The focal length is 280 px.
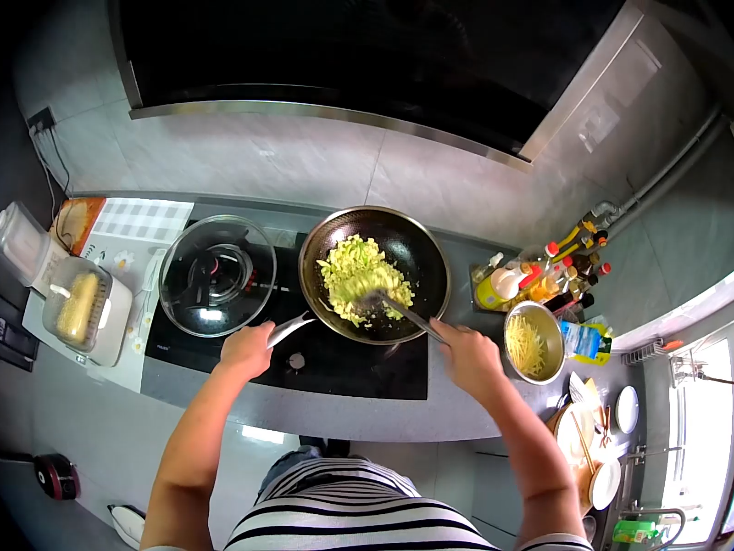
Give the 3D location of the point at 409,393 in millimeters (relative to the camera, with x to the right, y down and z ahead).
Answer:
(101, 285, 640)

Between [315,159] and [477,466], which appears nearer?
[315,159]

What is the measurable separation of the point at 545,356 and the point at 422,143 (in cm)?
68.5

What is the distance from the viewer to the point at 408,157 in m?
0.62

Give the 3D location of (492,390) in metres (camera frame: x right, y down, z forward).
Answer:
(0.168, 0.153, 0.330)

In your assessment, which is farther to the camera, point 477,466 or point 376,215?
point 477,466

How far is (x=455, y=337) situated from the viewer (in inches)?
15.32

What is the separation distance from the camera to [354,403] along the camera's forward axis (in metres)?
0.61

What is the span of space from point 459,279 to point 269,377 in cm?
61.7

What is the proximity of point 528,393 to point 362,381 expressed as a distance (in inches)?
19.62

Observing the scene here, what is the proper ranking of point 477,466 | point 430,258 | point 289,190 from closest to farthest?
point 430,258 → point 289,190 → point 477,466

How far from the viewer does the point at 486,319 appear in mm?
829

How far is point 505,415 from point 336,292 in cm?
43.5

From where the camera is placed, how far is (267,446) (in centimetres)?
109.9

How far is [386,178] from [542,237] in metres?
0.59

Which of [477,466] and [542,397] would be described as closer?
[542,397]

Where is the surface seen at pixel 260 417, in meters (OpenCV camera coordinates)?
(-0.245, 0.318, 0.552)

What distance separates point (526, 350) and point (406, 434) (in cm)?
41.4

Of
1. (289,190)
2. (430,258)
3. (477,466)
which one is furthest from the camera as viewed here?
(477,466)

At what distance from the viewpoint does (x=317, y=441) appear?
3.838 feet

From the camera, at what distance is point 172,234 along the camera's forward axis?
27.94 inches

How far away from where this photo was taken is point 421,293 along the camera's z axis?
662 millimetres

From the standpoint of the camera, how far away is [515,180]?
631 millimetres
